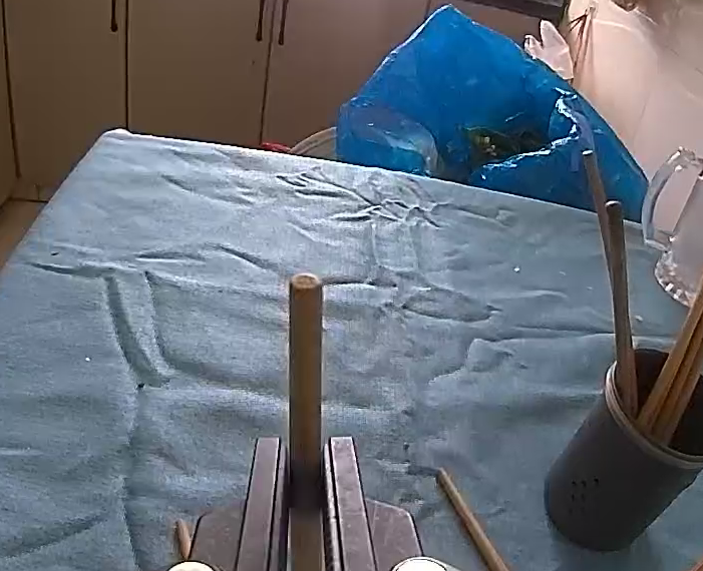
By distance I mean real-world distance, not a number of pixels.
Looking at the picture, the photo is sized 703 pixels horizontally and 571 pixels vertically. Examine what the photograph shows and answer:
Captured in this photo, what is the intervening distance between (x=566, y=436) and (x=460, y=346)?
104 mm

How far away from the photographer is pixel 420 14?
140.2cm

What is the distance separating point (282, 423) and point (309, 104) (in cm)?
129.6

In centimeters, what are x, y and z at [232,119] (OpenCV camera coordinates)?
(-31.0, -43.9, 156.3)

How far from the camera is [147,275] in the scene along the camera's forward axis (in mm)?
448

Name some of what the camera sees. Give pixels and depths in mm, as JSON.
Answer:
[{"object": "dark grey utensil holder", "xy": [637, 468], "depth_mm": 286}, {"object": "pale wooden chopstick", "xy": [305, 368], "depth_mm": 105}, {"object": "blue plastic bag", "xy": [461, 107], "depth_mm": 877}, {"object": "blue cloth", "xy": [211, 277], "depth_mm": 460}]

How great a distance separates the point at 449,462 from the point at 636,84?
96.4 cm

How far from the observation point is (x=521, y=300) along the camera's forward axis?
0.513 meters

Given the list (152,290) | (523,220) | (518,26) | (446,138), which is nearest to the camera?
(152,290)

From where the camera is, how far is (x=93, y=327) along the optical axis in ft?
1.301

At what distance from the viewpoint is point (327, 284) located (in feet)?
1.575

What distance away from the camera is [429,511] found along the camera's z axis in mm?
338

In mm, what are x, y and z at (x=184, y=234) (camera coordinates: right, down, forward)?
(-138, -42, 498)

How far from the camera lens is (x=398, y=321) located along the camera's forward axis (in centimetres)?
46.2

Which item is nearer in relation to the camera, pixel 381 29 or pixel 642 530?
pixel 642 530

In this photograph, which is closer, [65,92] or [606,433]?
[606,433]

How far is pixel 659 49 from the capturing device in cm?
95.5

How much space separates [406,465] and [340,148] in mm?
505
